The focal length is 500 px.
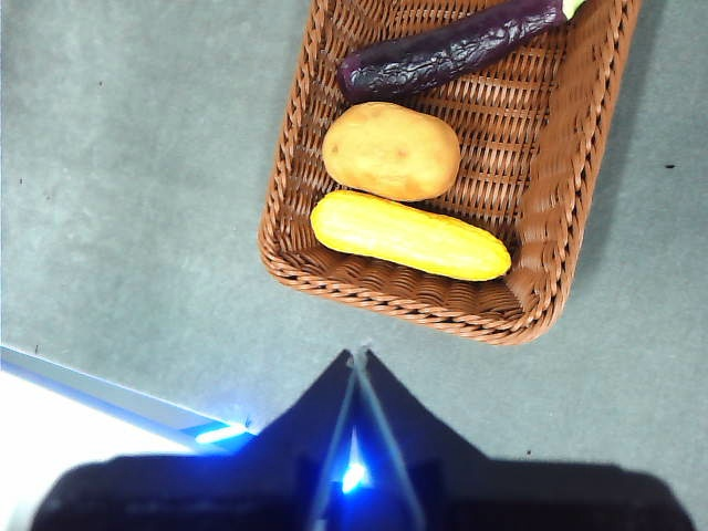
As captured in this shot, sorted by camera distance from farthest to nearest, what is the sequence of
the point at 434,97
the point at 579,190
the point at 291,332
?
the point at 291,332 → the point at 434,97 → the point at 579,190

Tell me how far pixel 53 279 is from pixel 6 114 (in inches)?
6.87

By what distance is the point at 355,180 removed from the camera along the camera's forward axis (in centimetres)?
32.0

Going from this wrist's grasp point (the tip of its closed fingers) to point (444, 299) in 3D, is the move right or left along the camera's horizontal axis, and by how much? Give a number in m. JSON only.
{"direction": "right", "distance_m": 0.050}

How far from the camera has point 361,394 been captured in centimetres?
11.1

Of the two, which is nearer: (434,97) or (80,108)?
(434,97)

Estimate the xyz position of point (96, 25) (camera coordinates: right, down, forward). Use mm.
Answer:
(-245, -219, 460)

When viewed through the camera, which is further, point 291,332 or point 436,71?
point 291,332

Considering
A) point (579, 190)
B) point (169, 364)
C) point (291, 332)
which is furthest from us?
point (169, 364)

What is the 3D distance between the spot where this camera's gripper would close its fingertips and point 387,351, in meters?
0.239

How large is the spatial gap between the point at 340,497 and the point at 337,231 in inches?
9.38

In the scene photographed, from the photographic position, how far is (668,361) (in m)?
0.319

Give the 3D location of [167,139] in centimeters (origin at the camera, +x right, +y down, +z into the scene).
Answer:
(-16.8, -10.7, 43.1)

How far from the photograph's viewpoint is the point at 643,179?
328 mm

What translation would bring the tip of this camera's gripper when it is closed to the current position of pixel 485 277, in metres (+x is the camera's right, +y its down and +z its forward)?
(0.078, -0.017, 0.183)

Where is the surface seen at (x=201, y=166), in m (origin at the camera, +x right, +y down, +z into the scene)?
(-0.135, -0.082, 0.421)

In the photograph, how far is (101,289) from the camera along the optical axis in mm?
442

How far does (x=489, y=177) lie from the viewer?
34.4 centimetres

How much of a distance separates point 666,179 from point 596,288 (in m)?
0.082

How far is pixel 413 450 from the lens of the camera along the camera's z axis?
0.081m

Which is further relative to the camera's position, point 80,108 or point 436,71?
point 80,108

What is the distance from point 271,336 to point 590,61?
290 mm

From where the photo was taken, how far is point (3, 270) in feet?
1.556

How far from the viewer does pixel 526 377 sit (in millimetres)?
341

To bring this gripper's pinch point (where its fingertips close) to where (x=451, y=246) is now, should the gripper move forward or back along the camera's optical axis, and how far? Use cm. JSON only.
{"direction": "forward", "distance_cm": 17.8}

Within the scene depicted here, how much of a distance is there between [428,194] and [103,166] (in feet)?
1.009

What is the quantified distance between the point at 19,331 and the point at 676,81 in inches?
22.50
